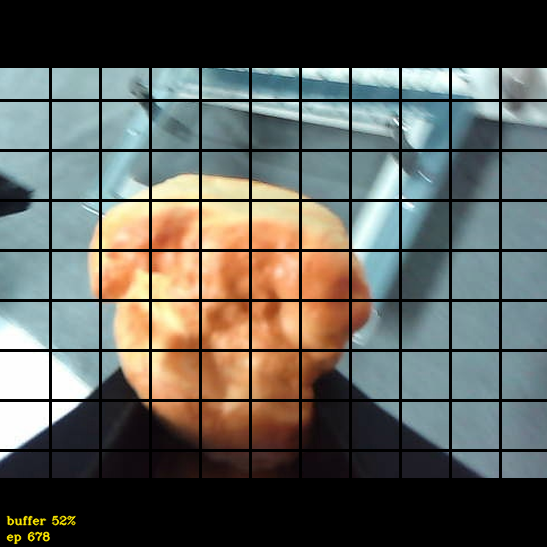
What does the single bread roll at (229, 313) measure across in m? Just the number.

0.046

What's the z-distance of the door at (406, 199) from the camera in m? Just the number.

0.316

